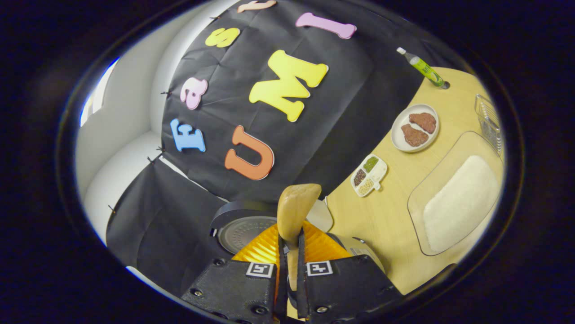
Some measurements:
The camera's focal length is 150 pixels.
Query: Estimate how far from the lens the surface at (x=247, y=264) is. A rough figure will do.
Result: Around 6 centimeters.
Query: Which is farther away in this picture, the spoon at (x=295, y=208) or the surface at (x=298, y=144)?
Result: The surface at (x=298, y=144).
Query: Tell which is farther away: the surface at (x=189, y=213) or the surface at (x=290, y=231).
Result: The surface at (x=189, y=213).
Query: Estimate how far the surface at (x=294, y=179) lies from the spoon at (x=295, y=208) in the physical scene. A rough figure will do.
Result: Around 69 centimeters.
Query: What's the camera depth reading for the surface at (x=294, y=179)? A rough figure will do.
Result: Around 79 centimeters.
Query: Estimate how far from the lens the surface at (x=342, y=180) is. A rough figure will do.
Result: Around 74 centimeters.
